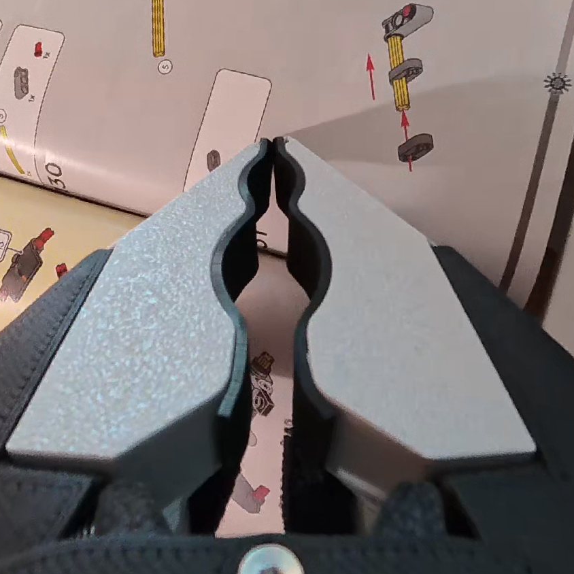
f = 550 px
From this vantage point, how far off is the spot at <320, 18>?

0.144 metres

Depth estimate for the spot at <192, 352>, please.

0.078 metres

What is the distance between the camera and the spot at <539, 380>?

0.076 metres

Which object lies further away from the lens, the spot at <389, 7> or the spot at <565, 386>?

The spot at <389, 7>

